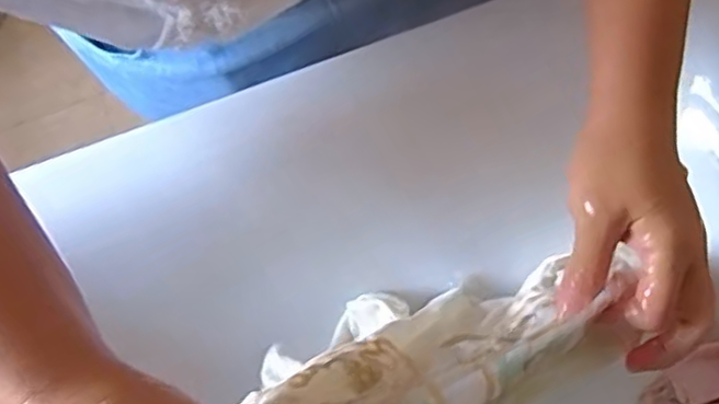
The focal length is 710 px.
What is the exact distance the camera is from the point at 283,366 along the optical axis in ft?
1.547

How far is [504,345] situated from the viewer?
355 millimetres

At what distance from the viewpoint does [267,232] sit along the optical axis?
557 mm

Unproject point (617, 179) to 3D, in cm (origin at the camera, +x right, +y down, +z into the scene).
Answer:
(11.5, -1.0, 30.2)

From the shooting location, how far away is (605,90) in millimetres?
315

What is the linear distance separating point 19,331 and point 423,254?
313mm

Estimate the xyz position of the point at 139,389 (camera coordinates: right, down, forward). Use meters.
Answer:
(-0.073, 0.066, 0.278)

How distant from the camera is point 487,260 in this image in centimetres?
54.5

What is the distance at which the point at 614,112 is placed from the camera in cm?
30.8

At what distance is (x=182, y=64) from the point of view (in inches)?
18.91

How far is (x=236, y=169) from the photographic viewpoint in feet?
1.839

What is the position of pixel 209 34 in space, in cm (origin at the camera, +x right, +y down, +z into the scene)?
(-5.7, -6.8, 31.7)

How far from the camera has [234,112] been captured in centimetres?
56.7
